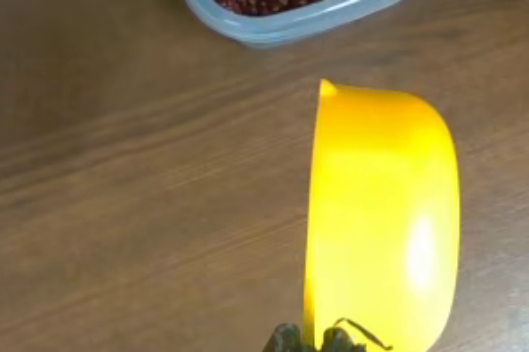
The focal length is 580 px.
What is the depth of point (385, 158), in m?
0.098
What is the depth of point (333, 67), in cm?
37.3
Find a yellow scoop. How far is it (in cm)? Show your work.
Location: (383, 240)
Edge pixels: (310, 219), (458, 229)
Span in the image = sqrt((458 - 310)^2 + (229 - 219)^2) = 148 px
Actual span: about 2.6 cm
Depth = focal length * actual span / span in the image = 580 * 2.6 / 148 = 10.2 cm
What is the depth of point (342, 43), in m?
0.377
